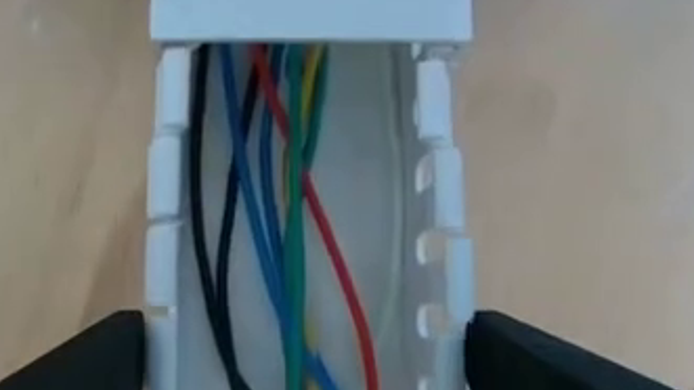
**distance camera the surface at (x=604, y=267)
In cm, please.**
about 17.1cm

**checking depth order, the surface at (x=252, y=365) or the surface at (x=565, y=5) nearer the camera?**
the surface at (x=252, y=365)

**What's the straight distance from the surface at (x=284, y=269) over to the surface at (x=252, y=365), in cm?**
about 2.2cm

